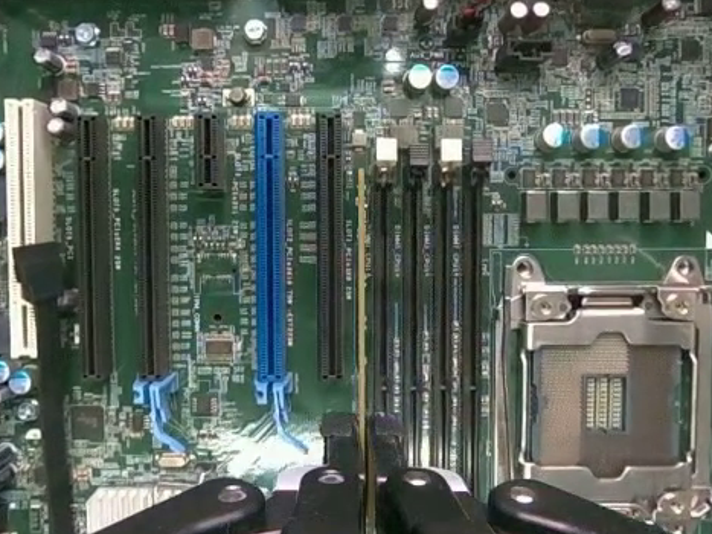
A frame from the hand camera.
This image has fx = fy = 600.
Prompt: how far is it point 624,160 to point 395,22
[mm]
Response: approx. 93 mm

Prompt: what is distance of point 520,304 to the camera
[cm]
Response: approx. 21.2 cm

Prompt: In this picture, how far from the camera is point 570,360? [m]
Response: approx. 0.214 m

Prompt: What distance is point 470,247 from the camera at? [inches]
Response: approx. 8.3 in

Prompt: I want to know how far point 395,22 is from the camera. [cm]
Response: approx. 20.4 cm

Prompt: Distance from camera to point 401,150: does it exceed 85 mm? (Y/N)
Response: Y

